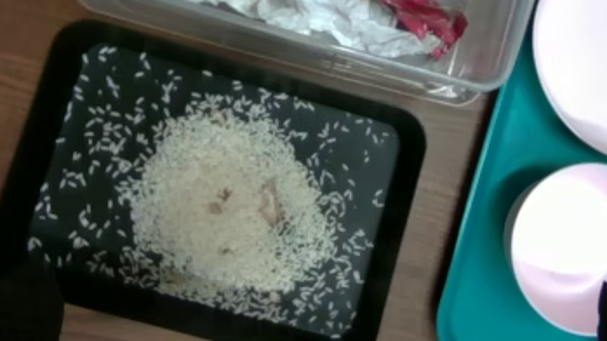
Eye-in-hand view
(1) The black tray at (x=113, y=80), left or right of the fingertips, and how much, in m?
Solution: Left: 0.165 m.
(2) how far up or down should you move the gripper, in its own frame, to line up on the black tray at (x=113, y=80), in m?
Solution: Down: 0.106 m.
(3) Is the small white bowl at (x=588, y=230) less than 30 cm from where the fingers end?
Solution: Nope.
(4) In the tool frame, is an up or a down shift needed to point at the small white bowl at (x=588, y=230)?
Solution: Down.
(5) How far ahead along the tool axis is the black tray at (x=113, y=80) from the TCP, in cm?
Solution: About 31.2 cm.
